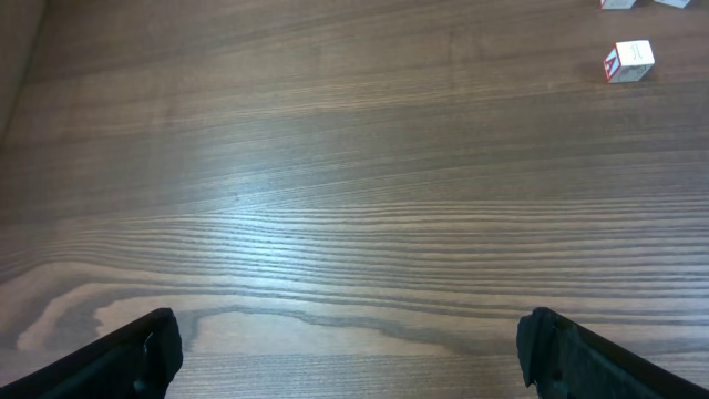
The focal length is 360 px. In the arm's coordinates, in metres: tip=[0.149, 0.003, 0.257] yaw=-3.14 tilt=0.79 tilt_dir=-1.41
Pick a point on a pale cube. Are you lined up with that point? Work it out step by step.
Pale cube: pixel (628, 62)
Spot straight below the gripper: (399, 323)
Error right in the image ≈ 0.238 m
Error up in the image ≈ 0.249 m
Image right, in the arm's axes = (cos(yaw), sin(yaw)) = (cos(-3.14), sin(-3.14)) = (-1.000, -0.002)
Image up, in the arm's axes = (-sin(yaw), cos(yaw)) = (0.002, -1.000)
Move = error right × image right + error up × image up = 0.238 × (-1.000, -0.002) + 0.249 × (0.002, -1.000) = (-0.238, -0.249) m
New position = tip + move = (0.149, 0.003) + (-0.238, -0.249) = (-0.089, -0.246) m
Length of the move = √((-0.238)² + (-0.249)²) = 0.344 m
Lined up (within 0.02 m)? 0.344 ≥ 0.02, so no
